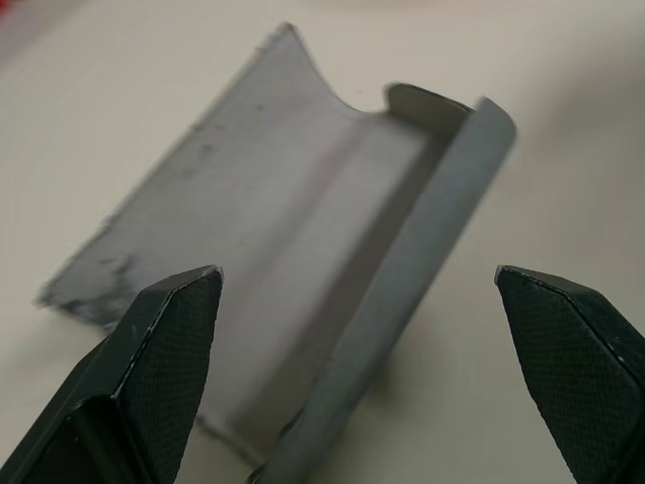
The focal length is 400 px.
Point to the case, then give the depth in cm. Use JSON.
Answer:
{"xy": [304, 253], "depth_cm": 19.0}

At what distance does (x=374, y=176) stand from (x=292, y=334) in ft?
0.288

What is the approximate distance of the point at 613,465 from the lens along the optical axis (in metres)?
0.061

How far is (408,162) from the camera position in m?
0.199

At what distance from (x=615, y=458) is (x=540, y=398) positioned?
0.023m

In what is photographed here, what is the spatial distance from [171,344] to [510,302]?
0.256ft

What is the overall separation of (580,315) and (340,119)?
177 millimetres

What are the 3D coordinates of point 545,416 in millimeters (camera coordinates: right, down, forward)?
(46, 36, 81)

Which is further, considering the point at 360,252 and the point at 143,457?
the point at 360,252

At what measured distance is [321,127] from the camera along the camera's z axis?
8.81 inches

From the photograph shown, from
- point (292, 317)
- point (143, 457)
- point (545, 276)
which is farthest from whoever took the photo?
point (292, 317)

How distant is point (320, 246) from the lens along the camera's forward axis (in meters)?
0.190

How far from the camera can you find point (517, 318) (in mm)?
94

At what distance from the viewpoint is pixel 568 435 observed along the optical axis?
73 millimetres

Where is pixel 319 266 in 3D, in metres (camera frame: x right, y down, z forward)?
(-0.001, 0.011, 0.185)

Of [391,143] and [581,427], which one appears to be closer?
[581,427]

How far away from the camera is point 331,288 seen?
0.178 meters

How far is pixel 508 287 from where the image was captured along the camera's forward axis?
3.89 inches
